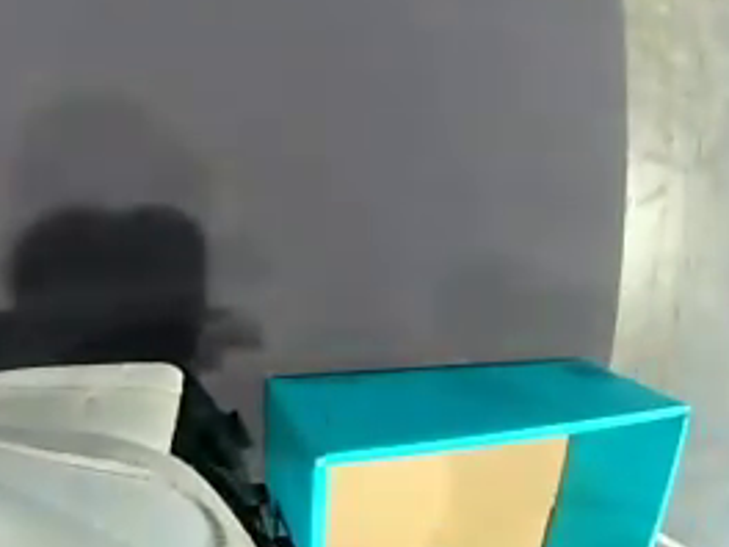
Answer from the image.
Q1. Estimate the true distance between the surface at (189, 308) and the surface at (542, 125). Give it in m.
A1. Approximately 0.326 meters.

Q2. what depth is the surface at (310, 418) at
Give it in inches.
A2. Approximately 13.8 inches.

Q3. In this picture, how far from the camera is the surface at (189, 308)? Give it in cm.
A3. Approximately 39.5 centimeters.

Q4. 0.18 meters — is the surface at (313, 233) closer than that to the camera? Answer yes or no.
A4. No.

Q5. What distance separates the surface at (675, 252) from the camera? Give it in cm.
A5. Approximately 164.2 centimeters.

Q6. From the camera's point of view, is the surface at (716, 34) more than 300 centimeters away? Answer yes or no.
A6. No.

